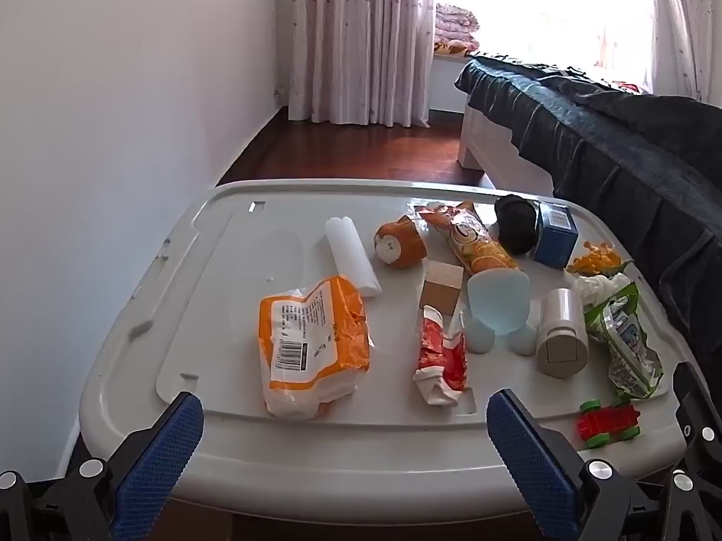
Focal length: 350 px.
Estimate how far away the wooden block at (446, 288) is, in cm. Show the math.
Actual size ~ 3.4 cm
Endpoints: (423, 284), (460, 292)
Size in pixels = sqrt((460 - 423)**2 + (292 - 284)**2) = 38 px
Depth = focal length * actual size / size in pixels = 350 * 3.4 / 38 = 31.3 cm
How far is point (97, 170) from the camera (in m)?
0.506
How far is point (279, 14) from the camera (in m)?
1.412
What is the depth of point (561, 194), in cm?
58.3
